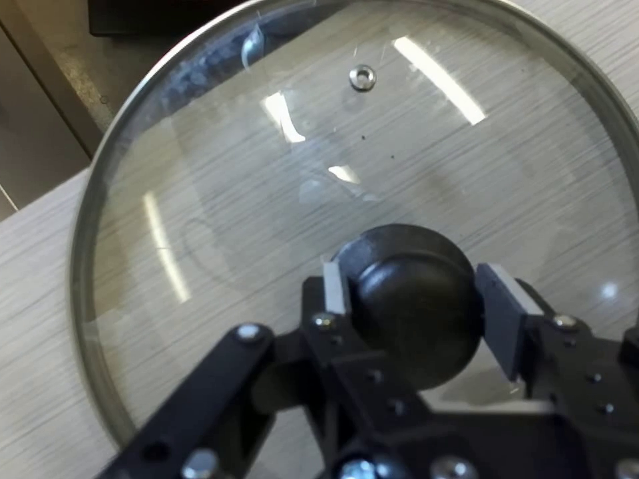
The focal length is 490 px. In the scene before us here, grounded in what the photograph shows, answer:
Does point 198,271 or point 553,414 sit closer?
point 553,414

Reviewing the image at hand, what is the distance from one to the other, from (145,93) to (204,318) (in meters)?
0.09

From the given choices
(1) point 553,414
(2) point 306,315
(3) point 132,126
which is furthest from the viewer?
(3) point 132,126

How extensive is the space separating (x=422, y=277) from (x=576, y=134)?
0.360ft

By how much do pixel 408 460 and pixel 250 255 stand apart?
14.0 centimetres

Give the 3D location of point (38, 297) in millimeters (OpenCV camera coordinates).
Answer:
(-116, 24, 203)

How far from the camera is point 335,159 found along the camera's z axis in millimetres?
203

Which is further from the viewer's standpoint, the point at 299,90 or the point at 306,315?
the point at 299,90

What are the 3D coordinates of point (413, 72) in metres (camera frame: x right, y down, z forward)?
(0.039, -0.069, 0.201)

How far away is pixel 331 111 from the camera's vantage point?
20.1 cm

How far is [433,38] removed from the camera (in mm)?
200

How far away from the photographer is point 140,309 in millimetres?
204

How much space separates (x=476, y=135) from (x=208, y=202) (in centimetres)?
11.6

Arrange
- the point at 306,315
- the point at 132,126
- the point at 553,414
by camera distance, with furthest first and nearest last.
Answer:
the point at 132,126
the point at 306,315
the point at 553,414

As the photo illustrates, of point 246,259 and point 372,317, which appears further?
point 246,259

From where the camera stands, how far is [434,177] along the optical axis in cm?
20.6

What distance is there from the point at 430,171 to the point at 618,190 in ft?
0.27

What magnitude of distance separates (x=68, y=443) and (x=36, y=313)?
57 mm

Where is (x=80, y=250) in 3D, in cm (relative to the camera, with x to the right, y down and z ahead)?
(-9.7, 0.4, 19.9)

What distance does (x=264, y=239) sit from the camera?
204mm

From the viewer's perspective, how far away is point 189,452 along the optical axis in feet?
0.27

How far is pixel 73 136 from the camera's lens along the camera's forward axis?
100.3 centimetres

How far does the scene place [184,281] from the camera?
0.670ft
